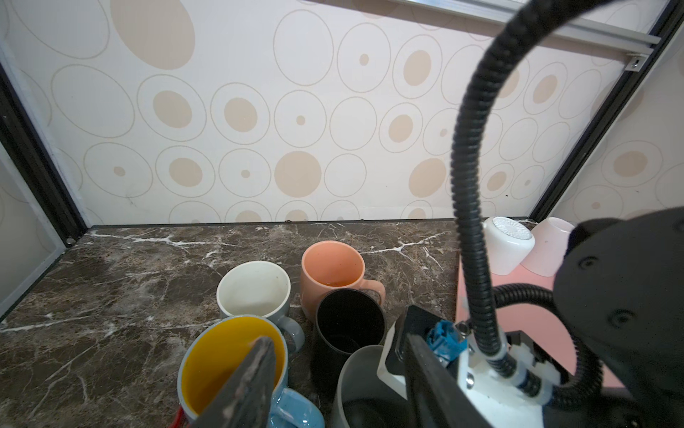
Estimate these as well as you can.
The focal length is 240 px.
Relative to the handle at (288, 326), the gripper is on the right.
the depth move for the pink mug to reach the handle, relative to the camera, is closer
